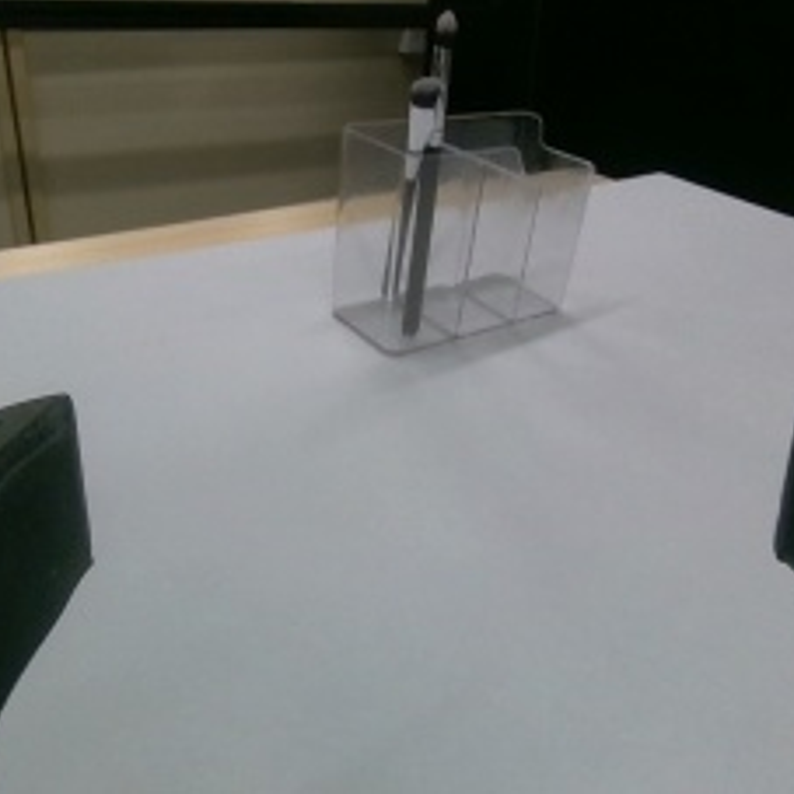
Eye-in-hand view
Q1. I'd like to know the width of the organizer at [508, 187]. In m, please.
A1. 0.131

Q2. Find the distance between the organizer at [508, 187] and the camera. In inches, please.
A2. 14.3

